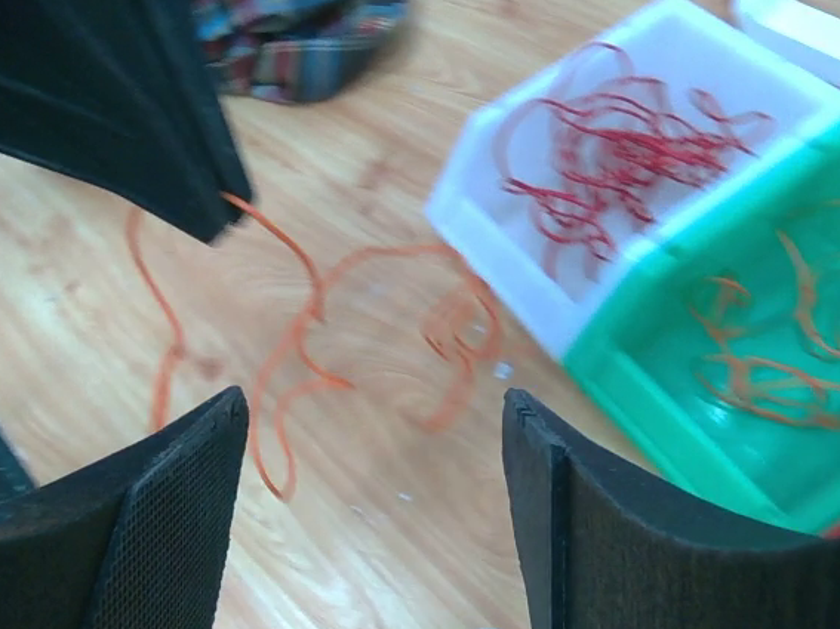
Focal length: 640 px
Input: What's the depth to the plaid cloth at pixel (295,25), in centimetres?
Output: Approximately 46.2 cm.
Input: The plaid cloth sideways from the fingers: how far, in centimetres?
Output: Something like 7.3 cm left.
